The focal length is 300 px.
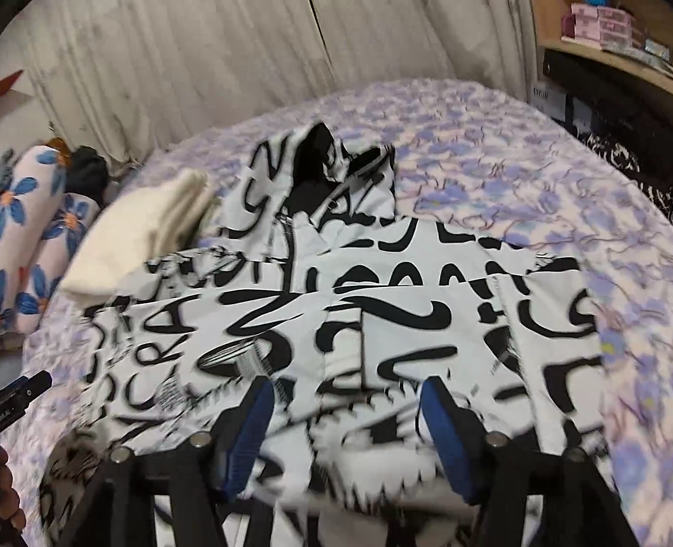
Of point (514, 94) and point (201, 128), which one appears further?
point (201, 128)

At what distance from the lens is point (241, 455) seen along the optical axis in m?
0.070

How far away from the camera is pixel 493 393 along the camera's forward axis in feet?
0.605

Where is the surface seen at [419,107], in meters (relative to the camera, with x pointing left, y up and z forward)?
(-0.216, 0.454, 0.683)

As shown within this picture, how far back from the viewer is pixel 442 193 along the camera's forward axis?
0.402 meters

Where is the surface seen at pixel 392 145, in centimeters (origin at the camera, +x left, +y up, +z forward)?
(-10.8, 25.7, 54.1)

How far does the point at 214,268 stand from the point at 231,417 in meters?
0.319

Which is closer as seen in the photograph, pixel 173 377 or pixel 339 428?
pixel 339 428

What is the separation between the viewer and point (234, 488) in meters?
0.058

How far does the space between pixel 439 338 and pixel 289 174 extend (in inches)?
14.59

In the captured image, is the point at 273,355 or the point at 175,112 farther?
the point at 175,112

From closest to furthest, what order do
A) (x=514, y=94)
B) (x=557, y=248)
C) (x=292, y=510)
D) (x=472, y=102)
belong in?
(x=292, y=510), (x=557, y=248), (x=472, y=102), (x=514, y=94)

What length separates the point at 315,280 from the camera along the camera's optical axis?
321 mm

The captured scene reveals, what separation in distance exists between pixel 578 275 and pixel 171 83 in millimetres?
1561

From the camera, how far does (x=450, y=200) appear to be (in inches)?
15.28

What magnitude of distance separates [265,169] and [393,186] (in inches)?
8.41

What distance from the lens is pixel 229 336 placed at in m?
0.287

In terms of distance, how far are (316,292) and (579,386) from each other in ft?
0.867

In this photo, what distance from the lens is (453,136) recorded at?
53.2cm

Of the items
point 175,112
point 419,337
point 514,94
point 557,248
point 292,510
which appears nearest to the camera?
point 292,510

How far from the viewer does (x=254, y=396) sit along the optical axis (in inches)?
3.73

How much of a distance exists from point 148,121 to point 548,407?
65.51 inches

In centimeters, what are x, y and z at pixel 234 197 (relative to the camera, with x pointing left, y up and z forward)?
(15.1, 11.4, 40.8)
